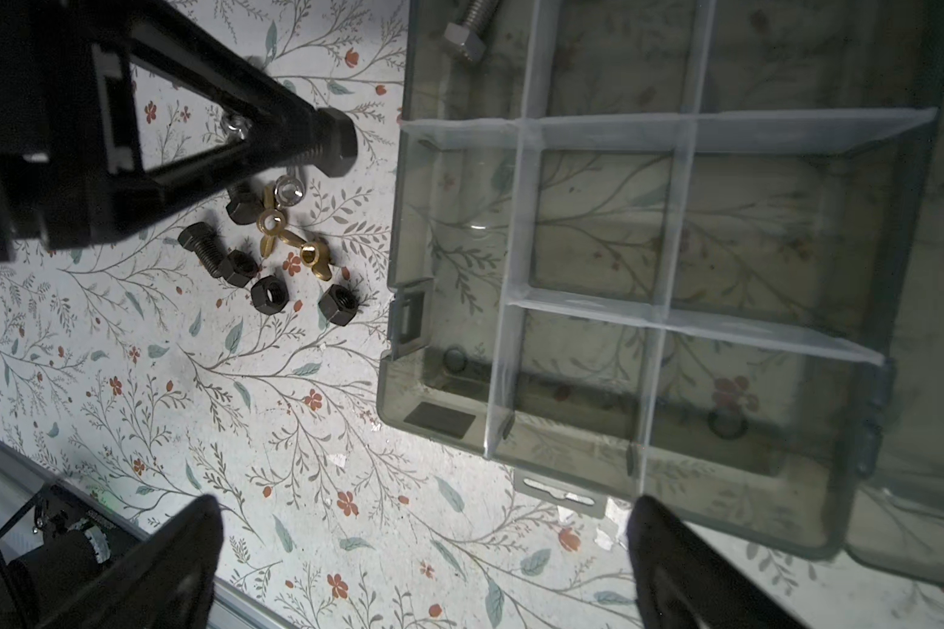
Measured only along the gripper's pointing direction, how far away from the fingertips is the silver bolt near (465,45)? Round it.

19 centimeters

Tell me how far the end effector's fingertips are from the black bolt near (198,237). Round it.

30 centimeters

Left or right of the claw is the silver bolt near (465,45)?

right

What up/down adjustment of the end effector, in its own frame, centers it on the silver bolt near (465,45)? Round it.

up by 10 centimeters

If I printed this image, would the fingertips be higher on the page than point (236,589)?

yes

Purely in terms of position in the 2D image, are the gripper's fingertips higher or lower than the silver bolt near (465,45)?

lower

